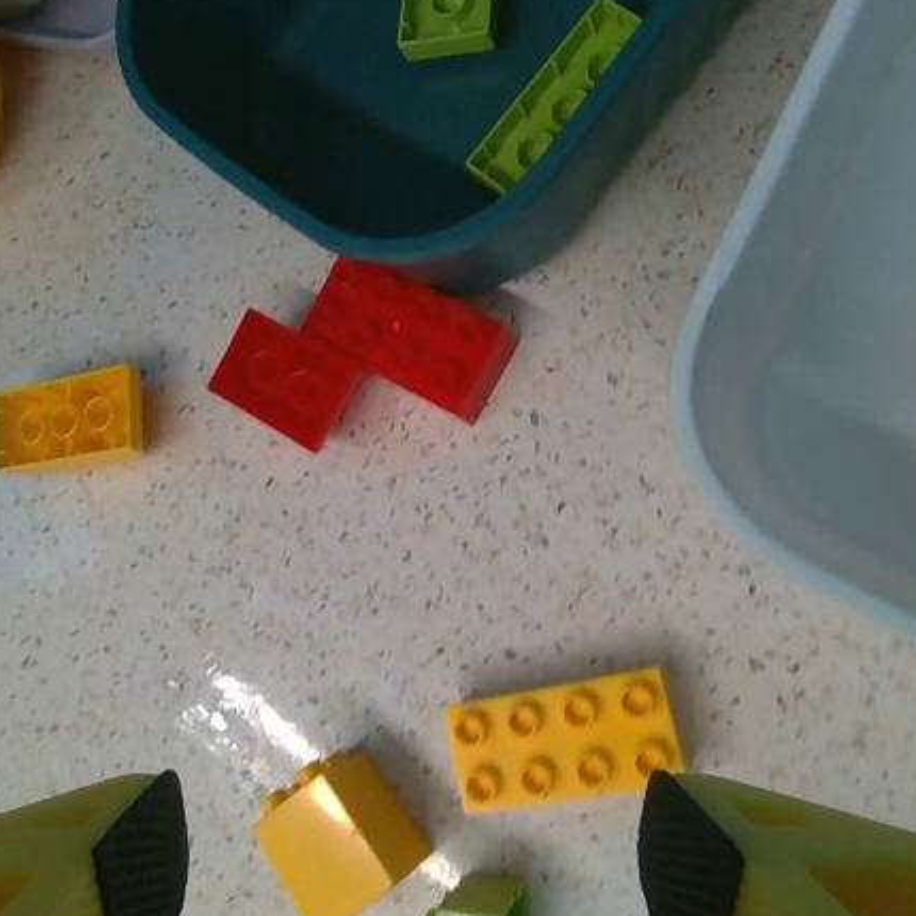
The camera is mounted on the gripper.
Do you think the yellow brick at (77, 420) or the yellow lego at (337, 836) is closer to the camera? the yellow lego
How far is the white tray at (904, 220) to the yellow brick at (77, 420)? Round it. 11 inches
